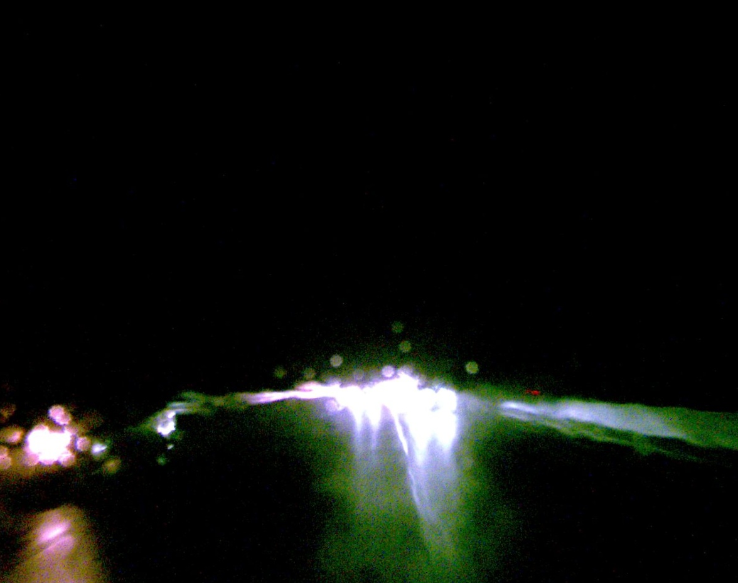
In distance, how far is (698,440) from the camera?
986cm

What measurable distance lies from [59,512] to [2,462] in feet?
3.58

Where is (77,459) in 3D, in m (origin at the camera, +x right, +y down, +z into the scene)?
(-4.44, 2.52, 8.42)

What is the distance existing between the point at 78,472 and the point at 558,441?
35.9ft

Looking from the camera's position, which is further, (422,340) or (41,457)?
(41,457)

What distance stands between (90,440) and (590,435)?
1205cm

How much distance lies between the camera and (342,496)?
8028 mm

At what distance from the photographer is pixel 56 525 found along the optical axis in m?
7.20

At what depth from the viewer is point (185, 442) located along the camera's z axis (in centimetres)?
1728

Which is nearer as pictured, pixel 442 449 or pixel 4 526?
pixel 4 526

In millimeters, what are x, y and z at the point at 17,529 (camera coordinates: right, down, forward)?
(-4549, 3040, 7016)

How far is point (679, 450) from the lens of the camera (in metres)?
10.4

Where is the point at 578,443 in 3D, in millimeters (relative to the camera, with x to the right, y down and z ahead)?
(5155, 3684, 13620)

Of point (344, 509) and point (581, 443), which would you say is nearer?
point (344, 509)

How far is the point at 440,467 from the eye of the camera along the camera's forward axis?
10.5m

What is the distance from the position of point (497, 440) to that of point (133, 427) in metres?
9.00

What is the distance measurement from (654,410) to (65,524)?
11869mm

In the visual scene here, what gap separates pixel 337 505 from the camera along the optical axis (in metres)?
7.52

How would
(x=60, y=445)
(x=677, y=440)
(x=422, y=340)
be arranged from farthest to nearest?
(x=677, y=440), (x=60, y=445), (x=422, y=340)

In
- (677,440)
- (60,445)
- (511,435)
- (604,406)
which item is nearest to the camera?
(60,445)

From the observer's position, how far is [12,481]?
7872 mm

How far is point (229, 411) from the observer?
1418 inches

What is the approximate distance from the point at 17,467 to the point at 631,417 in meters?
12.1
